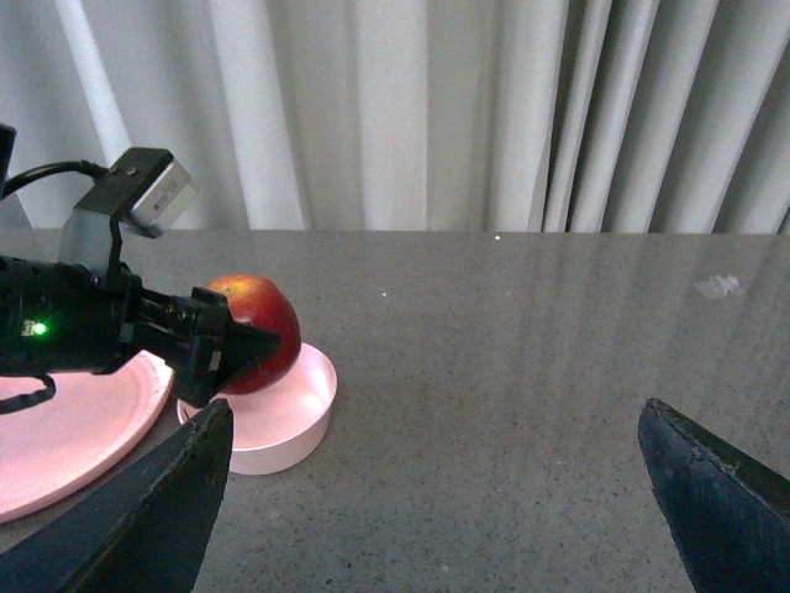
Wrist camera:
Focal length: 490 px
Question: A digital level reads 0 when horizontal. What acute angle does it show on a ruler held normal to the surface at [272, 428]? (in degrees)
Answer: 89

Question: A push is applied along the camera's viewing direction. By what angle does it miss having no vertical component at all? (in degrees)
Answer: 32

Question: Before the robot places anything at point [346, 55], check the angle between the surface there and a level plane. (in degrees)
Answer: 85

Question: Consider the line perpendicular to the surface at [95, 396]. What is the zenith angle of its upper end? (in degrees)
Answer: 1

